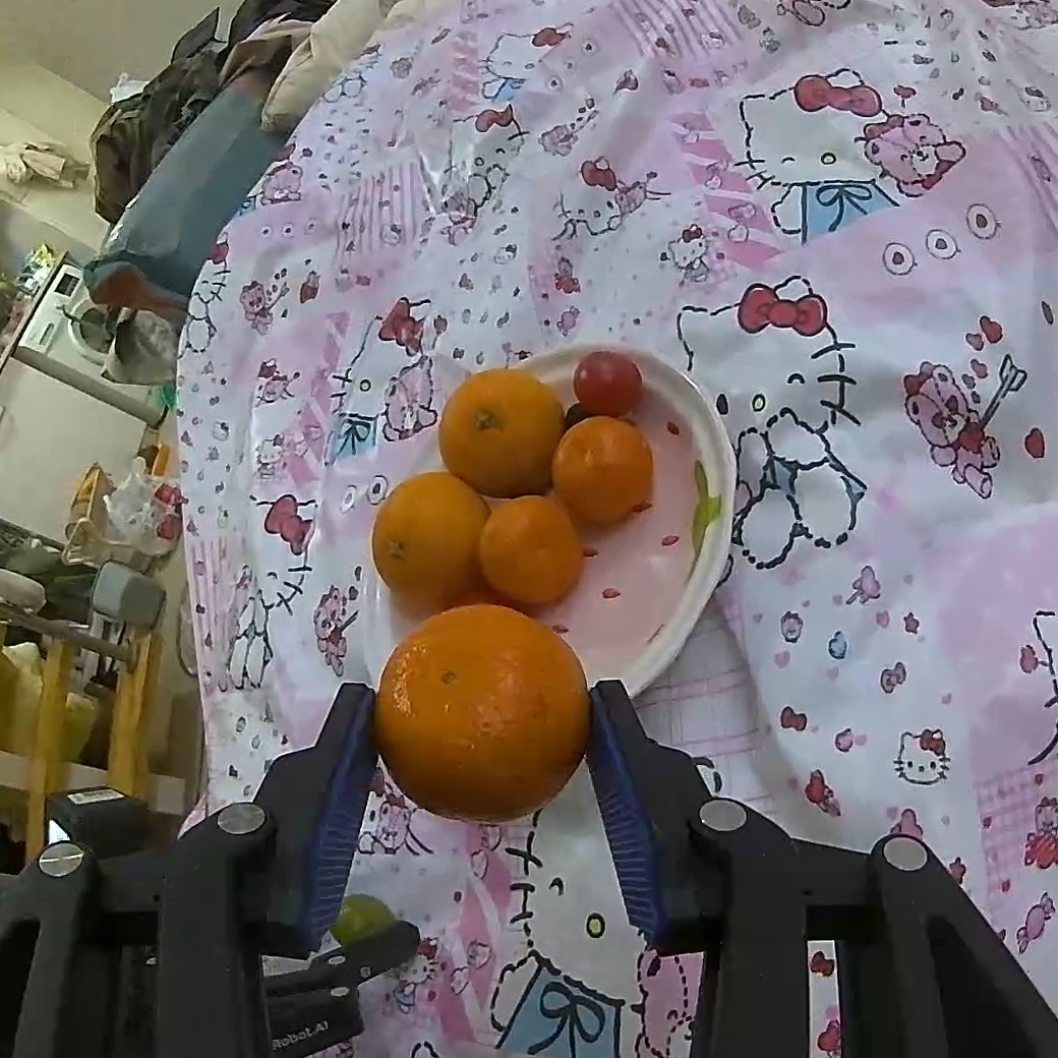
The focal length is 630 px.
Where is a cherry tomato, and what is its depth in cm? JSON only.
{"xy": [606, 380], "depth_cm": 25.9}
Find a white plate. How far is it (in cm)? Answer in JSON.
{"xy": [696, 567], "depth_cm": 21.7}
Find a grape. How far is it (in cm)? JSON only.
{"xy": [362, 920], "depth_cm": 24.5}
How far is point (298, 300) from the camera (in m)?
0.517
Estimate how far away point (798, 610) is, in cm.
19.0
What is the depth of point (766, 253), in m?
0.246
